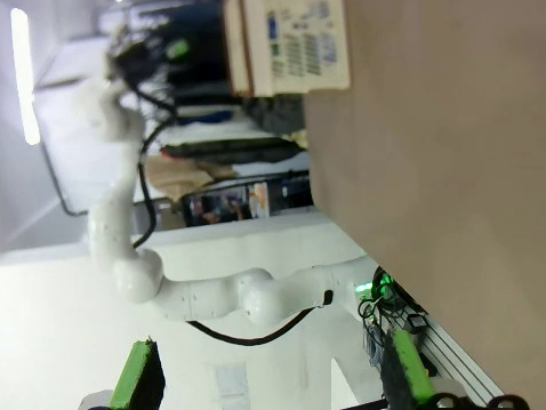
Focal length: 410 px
Query: the depth at the spot at pixel [425, 220]? Roughly is fine. Tell me briefly.
Result: The depth is 2 feet.
Query: the depth at the spot at pixel [5, 137]? Roughly is fine. Tell me briefly.
Result: The depth is 8 feet.
Query: the depth at the spot at pixel [237, 189]? Roughly is fine. Tell me briefly.
Result: The depth is 9 feet.
Query: the depth at the spot at pixel [30, 352]? Roughly is fine. Tell me briefly.
Result: The depth is 6 feet.
Query: the depth at the spot at pixel [283, 158]? Roughly is fine. Tell me briefly.
Result: The depth is 6 feet.
Query: the depth at the spot at pixel [105, 238]? Roughly is fine. Tell me briefly.
Result: The depth is 3 feet.
